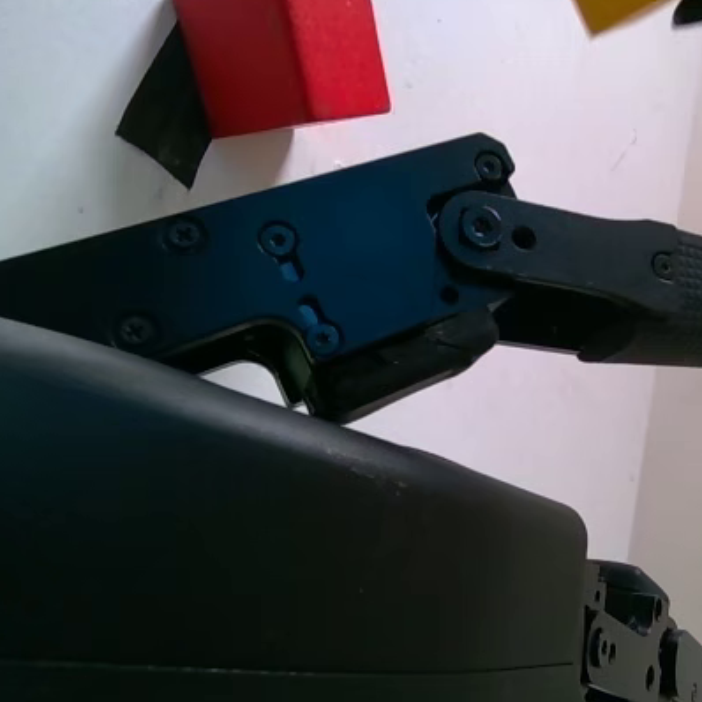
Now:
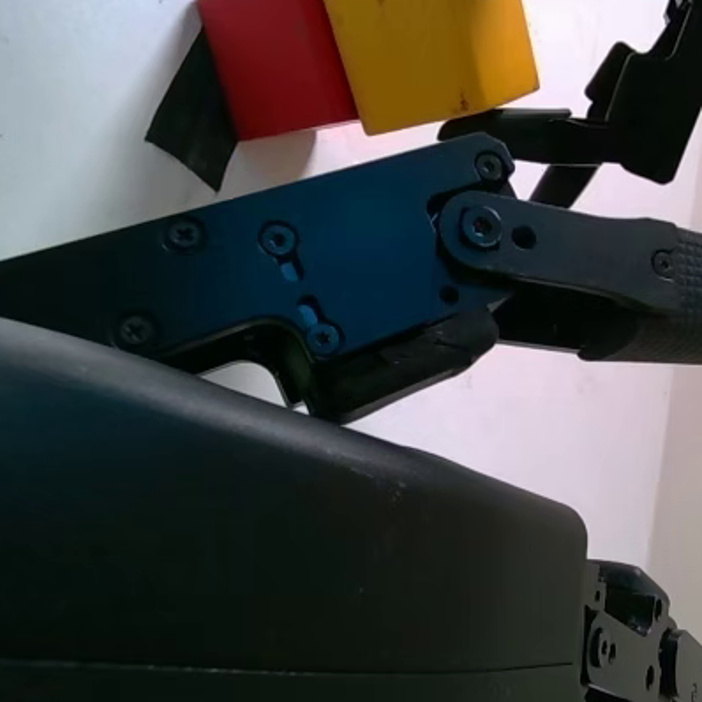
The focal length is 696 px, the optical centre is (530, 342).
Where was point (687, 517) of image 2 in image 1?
[666, 523]
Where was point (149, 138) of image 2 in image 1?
[119, 133]
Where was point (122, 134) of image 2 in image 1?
[92, 129]
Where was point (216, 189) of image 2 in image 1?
[188, 186]
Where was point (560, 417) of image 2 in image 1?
[540, 421]
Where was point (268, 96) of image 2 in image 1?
[245, 93]
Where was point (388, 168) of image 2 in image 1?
on the gripper
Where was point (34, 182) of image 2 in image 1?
out of view
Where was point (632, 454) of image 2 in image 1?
[613, 458]
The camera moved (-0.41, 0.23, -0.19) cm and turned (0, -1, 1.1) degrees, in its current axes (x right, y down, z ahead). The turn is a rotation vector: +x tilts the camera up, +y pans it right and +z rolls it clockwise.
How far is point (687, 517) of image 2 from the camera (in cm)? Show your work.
Match in image 1: (666, 523)
Lens distortion: small
With the camera's turn undone = (666, 523) rotated by (0, 1, -1.1) degrees = (682, 521)
Parallax in x = 682 - 687 = -5 px, too small to triangulate
Depth by eye ≈ 56.1 cm
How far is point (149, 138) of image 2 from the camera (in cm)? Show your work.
Match in image 1: (119, 133)
Lens distortion: small
With the camera's turn undone = (119, 133) rotated by (0, 1, -1.1) degrees = (131, 143)
Parallax in x = 131 - 149 = -18 px
Pixels from centre = 131 - 530 = -399 px
Depth = (focal length × move right - pixels from centre × move ahead) / parallax = (696 × (-0.41) - (-399) × (-0.19)) / (-18) = (-285.36 - 75.81) / (-18) = -361.17 / (-18) = 20.1 cm
